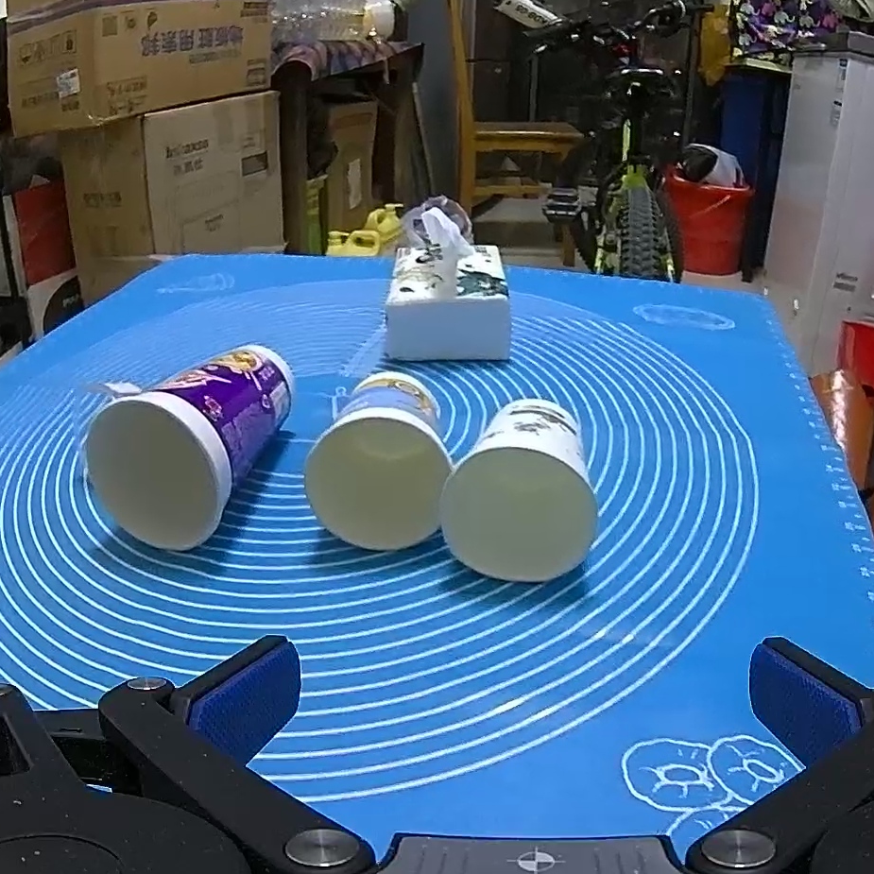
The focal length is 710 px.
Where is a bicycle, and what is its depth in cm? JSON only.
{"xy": [633, 158], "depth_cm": 115.9}
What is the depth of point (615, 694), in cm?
26.8
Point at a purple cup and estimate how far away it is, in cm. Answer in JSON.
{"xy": [184, 451], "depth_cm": 29.3}
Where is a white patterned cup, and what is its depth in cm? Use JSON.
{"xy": [524, 493], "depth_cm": 29.8}
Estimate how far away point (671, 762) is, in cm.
24.1
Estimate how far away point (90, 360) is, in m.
0.50
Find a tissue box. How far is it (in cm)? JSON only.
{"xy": [449, 309], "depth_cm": 48.7}
